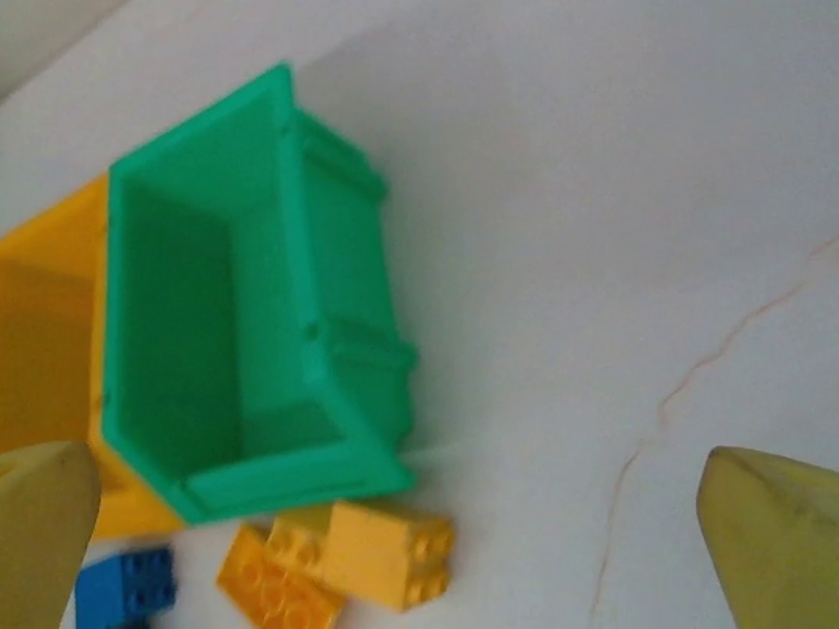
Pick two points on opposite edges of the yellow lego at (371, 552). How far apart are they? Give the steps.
Physical size ≈ 5.0 cm
Edge pixels: (325, 543), (447, 567)
Apparent size = √((447 - 325)² + (567 - 543)²) = 124 px
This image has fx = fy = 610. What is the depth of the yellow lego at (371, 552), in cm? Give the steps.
Depth = focal length · physical size / apparent size = 610 · 5.0 / 124 = 24.6 cm
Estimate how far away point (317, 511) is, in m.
0.264
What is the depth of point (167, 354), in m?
0.295
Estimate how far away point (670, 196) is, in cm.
24.1
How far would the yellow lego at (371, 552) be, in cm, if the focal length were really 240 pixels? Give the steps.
Depth = focal length · physical size / apparent size = 240 · 5.0 / 124 = 9.7 cm
